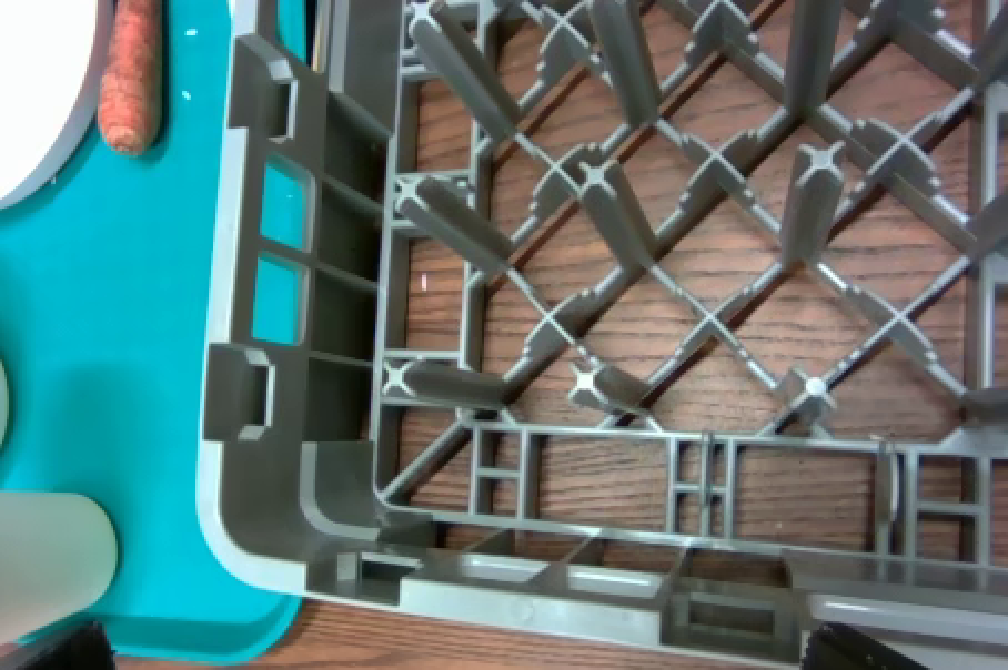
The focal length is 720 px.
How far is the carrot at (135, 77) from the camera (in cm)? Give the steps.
True size ≈ 2.7 cm
Edges: (104, 76), (164, 78)
Size in pixels = √((164 − 104)² + (78 − 76)²) = 60 px
Depth = focal length × true size ÷ size in pixels = 720 × 2.7 ÷ 60 = 32.4 cm
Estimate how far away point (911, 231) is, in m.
0.232
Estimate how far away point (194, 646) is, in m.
0.320
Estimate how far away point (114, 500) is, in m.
0.358
